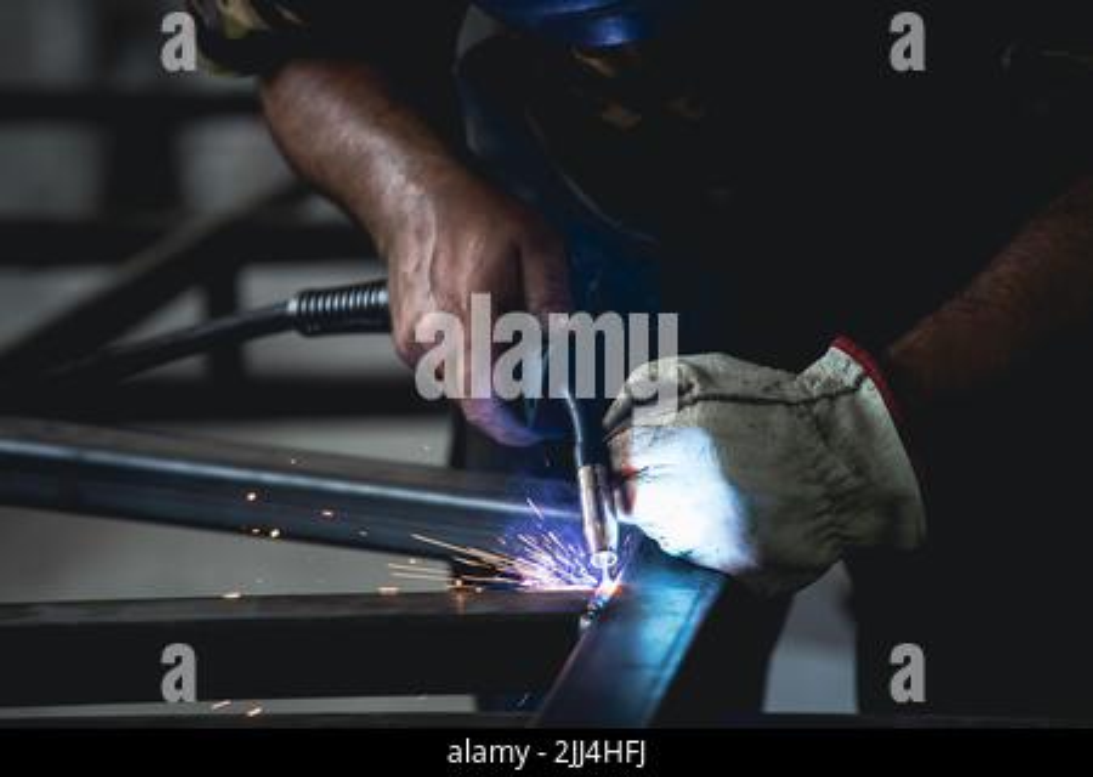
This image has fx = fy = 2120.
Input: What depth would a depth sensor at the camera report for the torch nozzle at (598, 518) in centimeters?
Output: 117.2
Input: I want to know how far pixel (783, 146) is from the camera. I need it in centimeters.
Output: 143.2
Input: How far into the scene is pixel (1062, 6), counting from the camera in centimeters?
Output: 131.1
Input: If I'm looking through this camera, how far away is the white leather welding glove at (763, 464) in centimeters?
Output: 113.5
